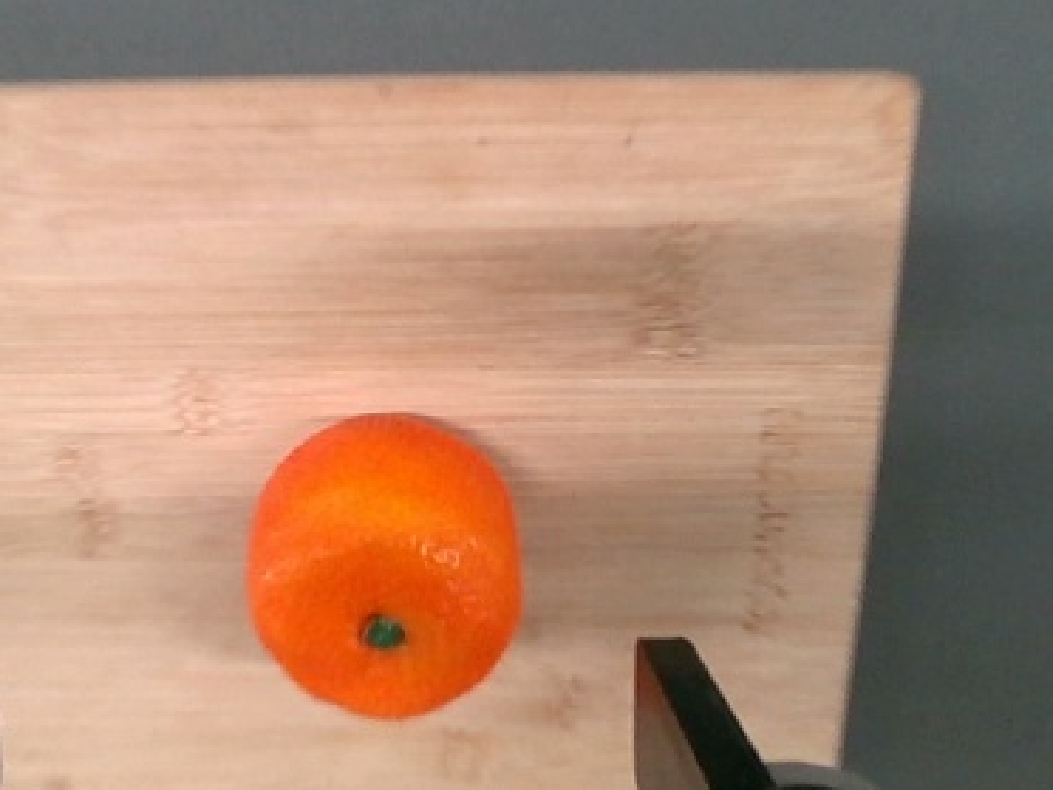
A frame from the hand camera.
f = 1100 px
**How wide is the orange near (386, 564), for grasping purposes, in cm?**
roughly 6.4cm

